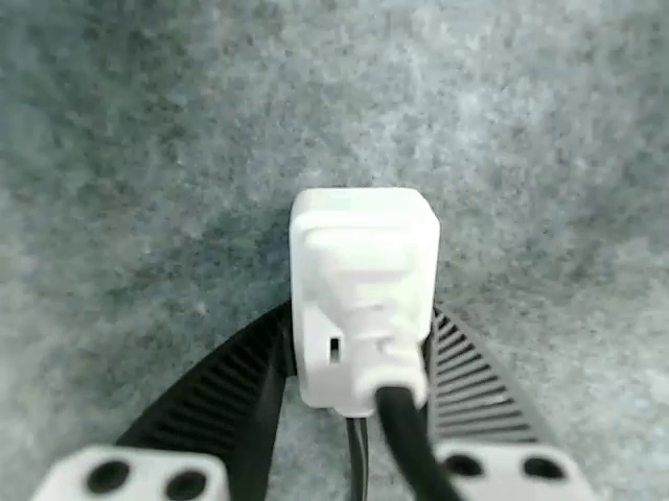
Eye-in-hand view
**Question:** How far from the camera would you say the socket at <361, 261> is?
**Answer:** The photo places the socket at <361, 261> at a depth of 9.2 cm.

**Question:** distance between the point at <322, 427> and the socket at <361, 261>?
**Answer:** The estimated distance from the socket at <361, 261> to the point at <322, 427> is 6.1 cm.

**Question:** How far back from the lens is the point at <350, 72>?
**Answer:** In this image, the depth of the point at <350, 72> is roughly 9.1 cm.

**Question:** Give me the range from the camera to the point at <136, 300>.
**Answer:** The point at <136, 300> appears at a camera distance of 11.4 cm.

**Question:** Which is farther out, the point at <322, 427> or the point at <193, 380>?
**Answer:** Of the point at <322, 427> and the point at <193, 380>, the one sitting further away is the point at <322, 427>.

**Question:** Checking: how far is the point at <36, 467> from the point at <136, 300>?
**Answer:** The distance separating the point at <36, 467> and the point at <136, 300> is roughly 7.2 cm.

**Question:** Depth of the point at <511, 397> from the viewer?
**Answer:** From the lens, the point at <511, 397> is about 8.8 cm away.

